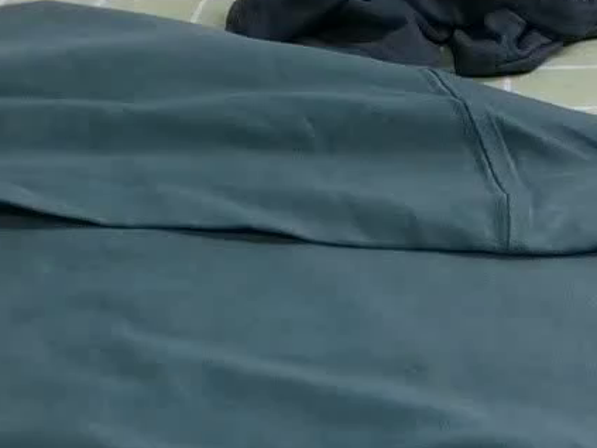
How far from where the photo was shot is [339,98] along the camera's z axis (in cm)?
46.4

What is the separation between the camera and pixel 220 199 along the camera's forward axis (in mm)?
451

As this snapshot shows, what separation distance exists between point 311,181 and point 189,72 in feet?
0.238

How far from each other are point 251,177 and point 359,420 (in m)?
0.141

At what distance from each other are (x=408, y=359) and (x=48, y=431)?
0.100 metres

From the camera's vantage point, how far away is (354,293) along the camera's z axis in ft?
1.310

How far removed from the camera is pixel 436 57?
0.525 meters

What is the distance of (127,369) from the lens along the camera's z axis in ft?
1.236

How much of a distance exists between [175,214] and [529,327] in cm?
13.5

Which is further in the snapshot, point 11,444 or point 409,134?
point 409,134

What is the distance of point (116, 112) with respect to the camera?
49.0cm

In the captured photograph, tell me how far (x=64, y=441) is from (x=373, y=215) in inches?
5.25

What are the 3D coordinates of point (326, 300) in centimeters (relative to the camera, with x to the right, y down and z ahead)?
(0.9, 2.4, 39.7)

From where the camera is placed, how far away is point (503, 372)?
359mm

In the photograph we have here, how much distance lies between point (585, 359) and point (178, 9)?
0.324 metres

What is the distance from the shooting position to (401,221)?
42.7 cm

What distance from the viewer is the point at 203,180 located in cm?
46.5

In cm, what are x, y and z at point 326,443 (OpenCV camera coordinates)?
(0.7, 5.8, 34.1)

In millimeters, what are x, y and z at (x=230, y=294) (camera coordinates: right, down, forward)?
(-21, 22, 405)
